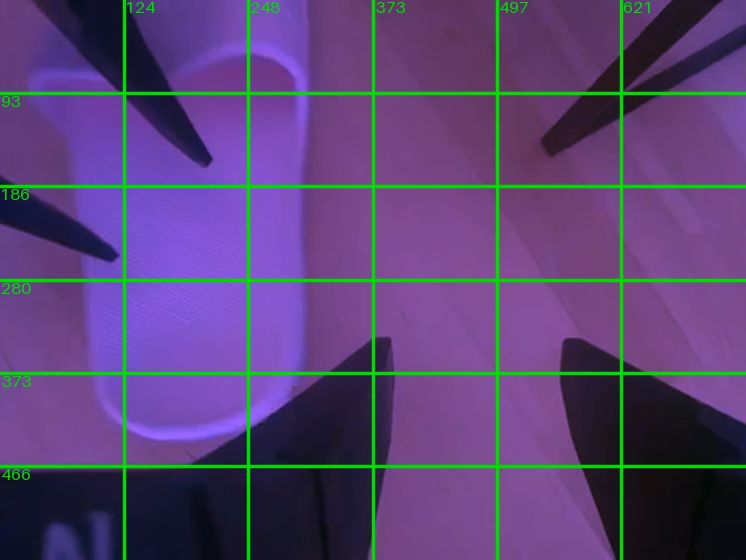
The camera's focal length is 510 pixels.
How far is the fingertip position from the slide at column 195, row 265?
Around 15.2cm, I'd say.

